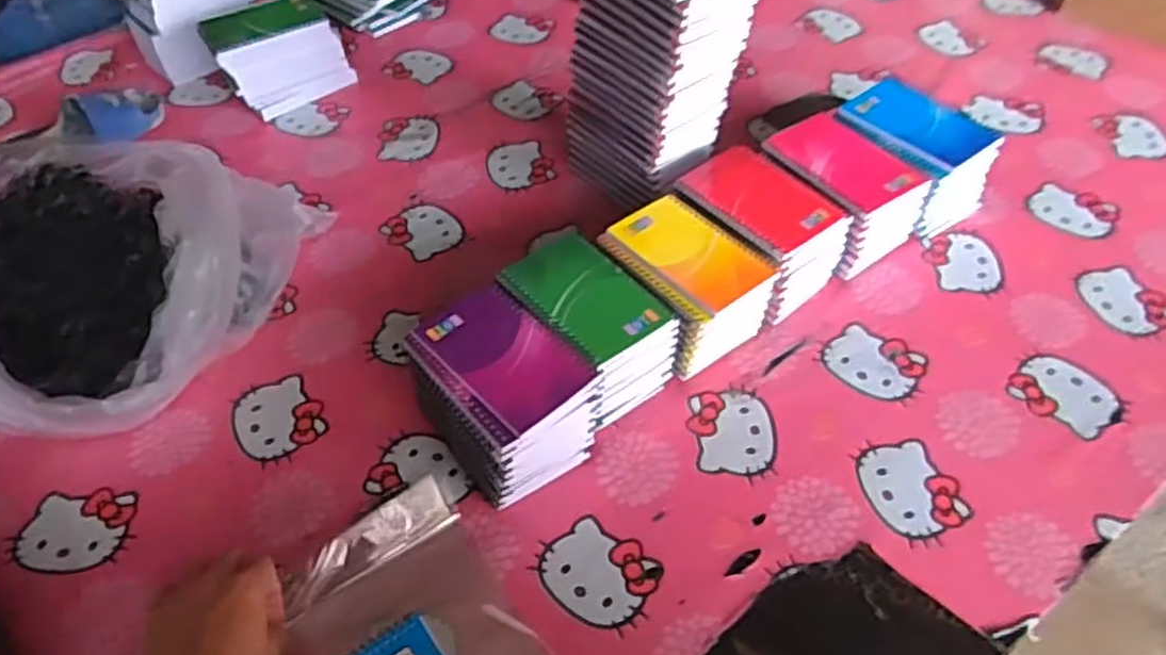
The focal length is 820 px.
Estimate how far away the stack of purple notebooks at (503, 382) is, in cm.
65.5
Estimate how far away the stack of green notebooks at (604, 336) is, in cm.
70.5
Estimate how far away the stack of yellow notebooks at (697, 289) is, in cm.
74.3
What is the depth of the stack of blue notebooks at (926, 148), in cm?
84.4
